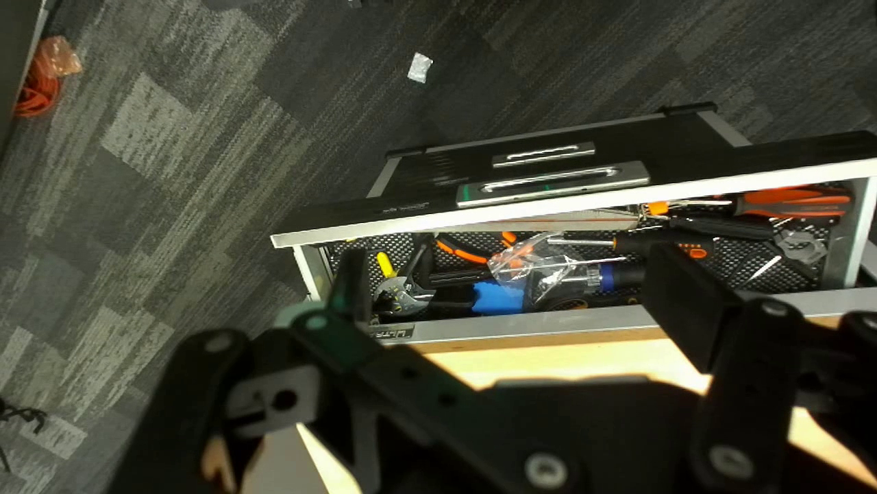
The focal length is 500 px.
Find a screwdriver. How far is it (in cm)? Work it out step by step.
Location: (632, 242)
Edges: (548, 238), (713, 245)
Span in pixels = √((713 − 548)² + (245 − 238)²) = 165 px
True span ≈ 20.5 cm
Depth = focal length × true span / span in pixels = 500 × 20.5 / 165 = 62.1 cm
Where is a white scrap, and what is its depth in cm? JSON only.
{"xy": [421, 62], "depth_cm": 130.5}
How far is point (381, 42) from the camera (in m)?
1.301
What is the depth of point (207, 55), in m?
1.397
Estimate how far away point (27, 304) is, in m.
1.957
